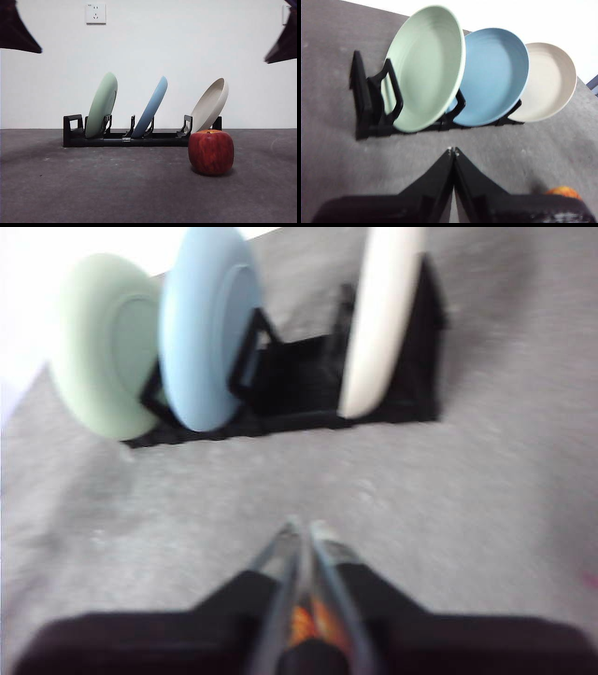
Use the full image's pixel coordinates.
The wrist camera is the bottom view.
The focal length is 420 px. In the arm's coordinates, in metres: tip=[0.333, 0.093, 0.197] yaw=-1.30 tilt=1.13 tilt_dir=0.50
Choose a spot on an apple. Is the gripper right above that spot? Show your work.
Apple: pixel (307, 624)
Going straight down, the gripper lands at: (431, 670)
Offset right in the picture: about -0.084 m
Offset up in the picture: about 0.040 m
Picture right, in the arm's axes = (cos(yaw), sin(yaw)) = (cos(-1.30), sin(-1.30)) = (0.267, -0.964)
Picture up, in the arm's axes = (-sin(yaw), cos(yaw)) = (0.964, 0.267)
Move = offset right * picture right + offset up * picture up = -0.084 * (0.267, -0.964) + 0.040 * (0.964, 0.267) = (0.016, 0.092) m
New position = tip + move = (0.333, 0.093) + (0.016, 0.092) = (0.349, 0.185) m
Length of the move = sqrt(0.016^2 + 0.092^2) = 0.093 m
Lined up (within 0.02 m)? 0.093 >= 0.02, so no
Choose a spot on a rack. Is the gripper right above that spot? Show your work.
Rack: pixel (299, 377)
Going straight down, the gripper lands at: (431, 670)
Offset right in the picture: about -0.084 m
Offset up in the picture: about 0.296 m
Picture right, in the arm's axes = (cos(yaw), sin(yaw)) = (cos(-1.30), sin(-1.30)) = (0.267, -0.964)
Picture up, in the arm's axes = (-sin(yaw), cos(yaw)) = (0.964, 0.267)
Move = offset right * picture right + offset up * picture up = -0.084 * (0.267, -0.964) + 0.296 * (0.964, 0.267) = (0.263, 0.160) m
New position = tip + move = (0.333, 0.093) + (0.263, 0.160) = (0.596, 0.253) m
Length of the move = sqrt(0.263^2 + 0.160^2) = 0.308 m
Lined up (within 0.02 m)? 0.308 >= 0.02, so no
